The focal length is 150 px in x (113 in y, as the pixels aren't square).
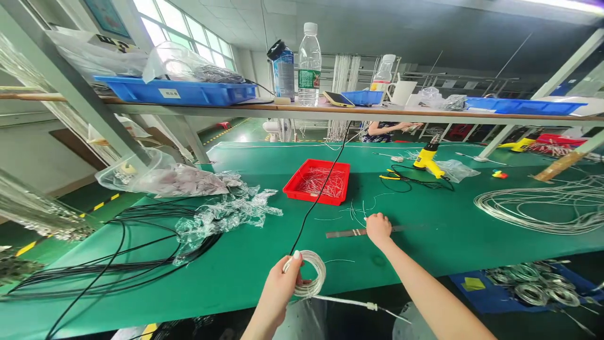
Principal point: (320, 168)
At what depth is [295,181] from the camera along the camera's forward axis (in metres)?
0.696

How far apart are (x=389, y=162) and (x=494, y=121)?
1.854 ft

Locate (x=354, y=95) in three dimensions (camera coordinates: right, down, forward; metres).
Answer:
(0.122, -0.349, 0.544)

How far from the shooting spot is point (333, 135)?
2.744 metres

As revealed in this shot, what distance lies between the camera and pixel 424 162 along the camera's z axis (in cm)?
93.8

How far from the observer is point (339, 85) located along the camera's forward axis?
2.127m

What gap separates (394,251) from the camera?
1.232 ft

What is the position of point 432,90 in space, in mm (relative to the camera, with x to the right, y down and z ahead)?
(451, -419, 611)

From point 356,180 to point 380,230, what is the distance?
1.272ft

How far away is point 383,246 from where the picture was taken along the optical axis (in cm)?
39.7

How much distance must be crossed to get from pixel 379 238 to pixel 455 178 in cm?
77.4

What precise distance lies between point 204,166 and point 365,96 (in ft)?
3.067

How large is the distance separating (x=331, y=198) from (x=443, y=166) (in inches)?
35.36

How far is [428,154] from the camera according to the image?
2.979ft

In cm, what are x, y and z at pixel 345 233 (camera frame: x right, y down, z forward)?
(8.2, 27.8, 49.3)

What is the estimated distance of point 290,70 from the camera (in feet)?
1.588

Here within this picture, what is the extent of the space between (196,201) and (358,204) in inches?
25.07

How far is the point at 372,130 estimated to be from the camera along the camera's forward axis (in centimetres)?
153.6
